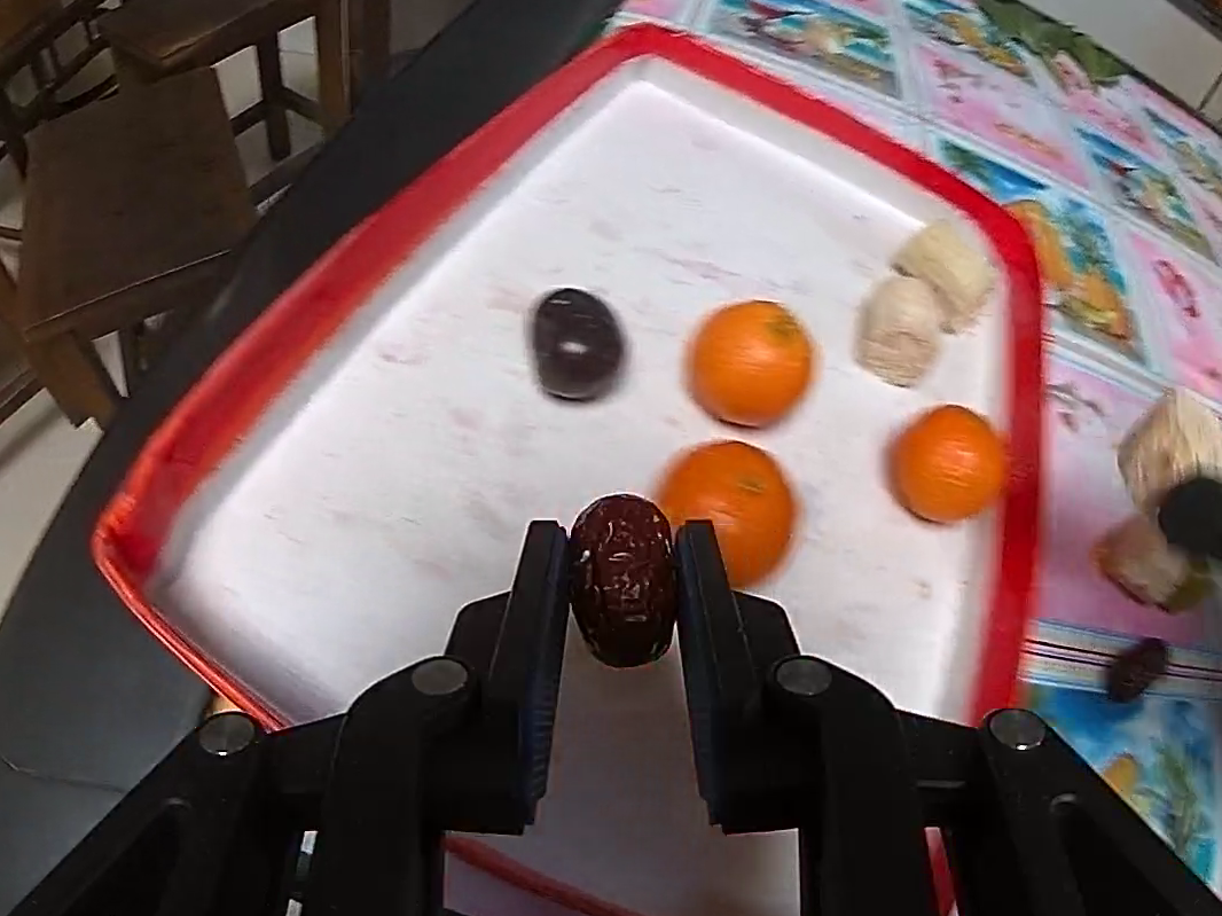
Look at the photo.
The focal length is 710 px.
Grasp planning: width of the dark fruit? I'd estimate 2.5 centimeters.
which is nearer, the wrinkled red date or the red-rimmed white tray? Going with the wrinkled red date.
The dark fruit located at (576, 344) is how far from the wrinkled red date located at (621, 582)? Best guess: 8.2 centimeters.
